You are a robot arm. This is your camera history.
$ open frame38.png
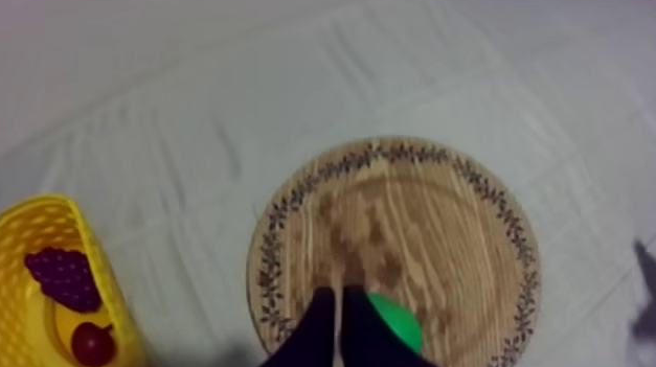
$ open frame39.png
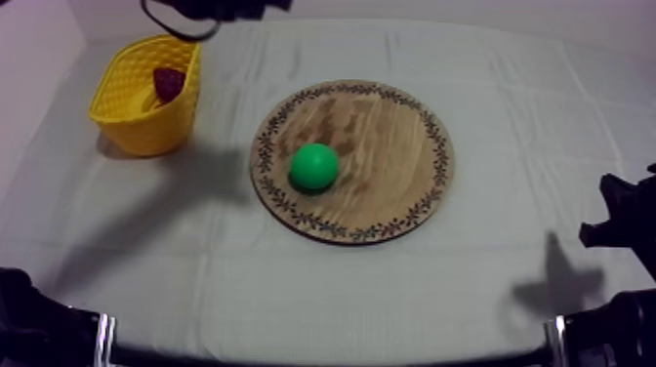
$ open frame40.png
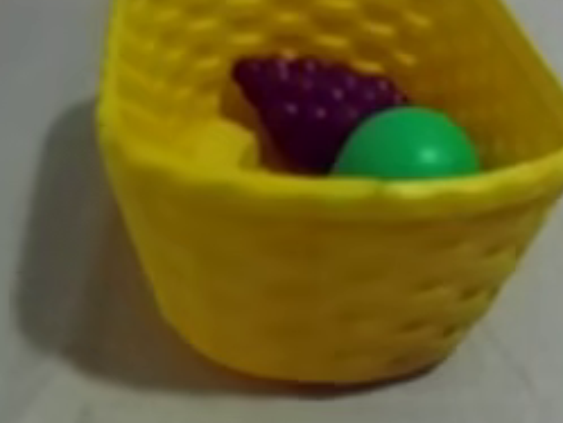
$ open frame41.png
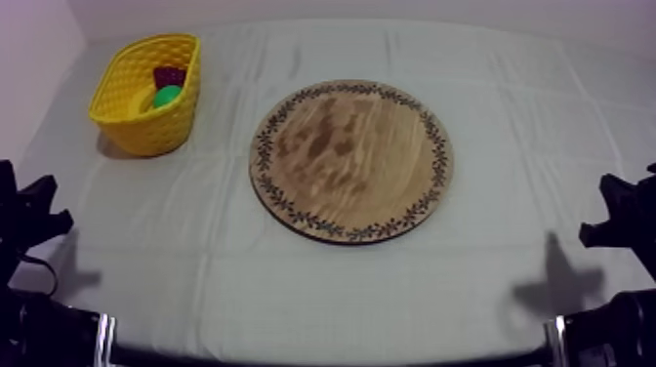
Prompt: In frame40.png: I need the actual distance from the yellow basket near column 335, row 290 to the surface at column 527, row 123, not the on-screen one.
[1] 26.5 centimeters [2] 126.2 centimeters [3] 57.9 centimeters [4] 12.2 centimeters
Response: 4

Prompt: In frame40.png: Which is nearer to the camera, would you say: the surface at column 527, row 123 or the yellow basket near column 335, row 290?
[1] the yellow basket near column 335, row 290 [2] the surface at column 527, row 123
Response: 1

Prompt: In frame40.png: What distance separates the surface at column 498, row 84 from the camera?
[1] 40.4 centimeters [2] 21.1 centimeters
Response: 1

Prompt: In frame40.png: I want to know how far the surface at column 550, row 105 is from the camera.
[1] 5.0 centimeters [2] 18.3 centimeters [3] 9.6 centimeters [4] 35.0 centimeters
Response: 4

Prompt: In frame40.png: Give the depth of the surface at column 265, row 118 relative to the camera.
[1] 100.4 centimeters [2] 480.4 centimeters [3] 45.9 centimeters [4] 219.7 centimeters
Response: 3

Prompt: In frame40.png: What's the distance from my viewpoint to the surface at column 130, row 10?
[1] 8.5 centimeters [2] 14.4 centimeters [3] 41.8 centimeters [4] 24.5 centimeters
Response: 3

